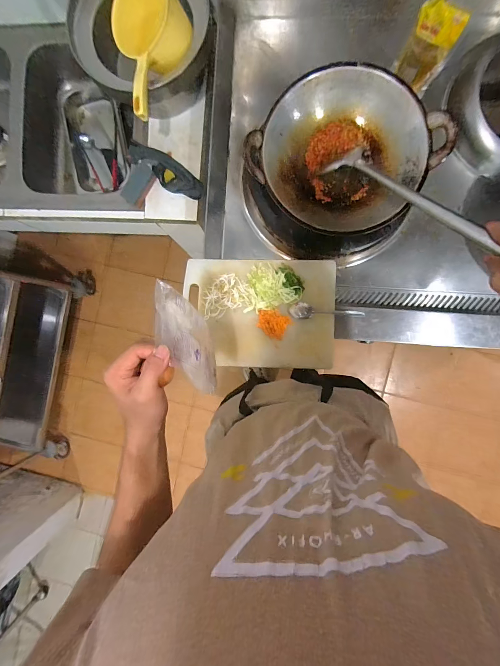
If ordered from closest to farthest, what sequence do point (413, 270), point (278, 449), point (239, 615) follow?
point (239, 615)
point (278, 449)
point (413, 270)

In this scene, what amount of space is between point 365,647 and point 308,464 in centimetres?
14.7

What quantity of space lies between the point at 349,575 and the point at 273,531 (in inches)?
2.11

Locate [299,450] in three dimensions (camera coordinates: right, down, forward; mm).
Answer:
(53, 125, 308)

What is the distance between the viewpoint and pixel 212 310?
0.647 metres

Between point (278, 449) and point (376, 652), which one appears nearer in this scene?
point (376, 652)

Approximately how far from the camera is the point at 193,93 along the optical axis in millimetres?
692

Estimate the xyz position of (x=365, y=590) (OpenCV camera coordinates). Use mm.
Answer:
(63, 141, 158)

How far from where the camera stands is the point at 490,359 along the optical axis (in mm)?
1317

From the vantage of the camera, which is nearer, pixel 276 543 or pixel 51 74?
pixel 276 543

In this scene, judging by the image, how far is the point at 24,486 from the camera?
4.095 feet

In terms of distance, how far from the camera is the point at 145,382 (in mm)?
317

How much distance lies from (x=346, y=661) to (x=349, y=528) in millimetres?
72

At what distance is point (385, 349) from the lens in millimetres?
1378

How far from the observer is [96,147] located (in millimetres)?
863

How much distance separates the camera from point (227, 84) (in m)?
0.646

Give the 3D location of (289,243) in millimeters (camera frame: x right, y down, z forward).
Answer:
(91, -205, 663)

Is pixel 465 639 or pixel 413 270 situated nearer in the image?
pixel 465 639

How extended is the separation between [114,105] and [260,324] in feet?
2.463

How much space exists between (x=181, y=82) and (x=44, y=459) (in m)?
1.535

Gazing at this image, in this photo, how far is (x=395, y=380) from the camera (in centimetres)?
138.7

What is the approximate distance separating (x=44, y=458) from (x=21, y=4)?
5.134ft

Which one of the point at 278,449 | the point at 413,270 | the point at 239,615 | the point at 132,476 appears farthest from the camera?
the point at 413,270
